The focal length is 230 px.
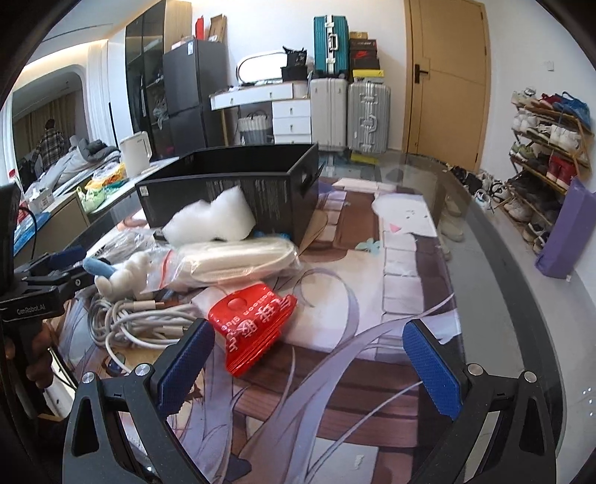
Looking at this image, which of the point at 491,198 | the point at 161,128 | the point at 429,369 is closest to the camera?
the point at 429,369

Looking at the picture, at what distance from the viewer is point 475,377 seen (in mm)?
55

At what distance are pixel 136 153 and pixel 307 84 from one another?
1.453 metres

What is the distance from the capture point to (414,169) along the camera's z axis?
0.453m

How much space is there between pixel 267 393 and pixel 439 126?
2584mm

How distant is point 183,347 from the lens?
77 millimetres

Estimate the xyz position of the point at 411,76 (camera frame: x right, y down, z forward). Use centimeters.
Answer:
(99.3, -176.0, 153.1)

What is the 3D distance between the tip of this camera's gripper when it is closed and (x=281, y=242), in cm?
6.1

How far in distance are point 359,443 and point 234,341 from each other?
0.275 feet

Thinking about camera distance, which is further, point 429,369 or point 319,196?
point 319,196

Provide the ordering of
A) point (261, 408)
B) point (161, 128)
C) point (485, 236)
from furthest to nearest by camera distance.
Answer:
1. point (161, 128)
2. point (485, 236)
3. point (261, 408)

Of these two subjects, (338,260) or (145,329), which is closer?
(145,329)

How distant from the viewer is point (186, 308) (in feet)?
0.415

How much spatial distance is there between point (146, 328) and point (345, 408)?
0.129 meters

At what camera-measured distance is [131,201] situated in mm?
354

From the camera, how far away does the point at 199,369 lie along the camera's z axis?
0.273 feet

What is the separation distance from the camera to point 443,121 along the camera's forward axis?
5.686ft

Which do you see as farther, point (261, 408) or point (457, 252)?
point (457, 252)

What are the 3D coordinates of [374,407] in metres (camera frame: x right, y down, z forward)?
(0.035, 0.080, 0.100)

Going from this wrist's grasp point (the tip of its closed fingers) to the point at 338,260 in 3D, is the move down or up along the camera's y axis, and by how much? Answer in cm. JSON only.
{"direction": "up", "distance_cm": 3.5}

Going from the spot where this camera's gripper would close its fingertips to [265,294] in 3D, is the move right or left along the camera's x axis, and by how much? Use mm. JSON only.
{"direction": "left", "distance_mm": 27}

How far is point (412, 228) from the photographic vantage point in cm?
23.6

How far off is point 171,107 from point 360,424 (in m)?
2.838

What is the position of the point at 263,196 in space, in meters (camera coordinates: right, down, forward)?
(-0.034, -0.047, 0.166)

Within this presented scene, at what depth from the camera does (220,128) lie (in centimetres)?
202.9

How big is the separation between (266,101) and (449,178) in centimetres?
185.5

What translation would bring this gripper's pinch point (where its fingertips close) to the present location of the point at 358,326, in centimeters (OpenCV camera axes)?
(3.1, 0.8, 1.3)
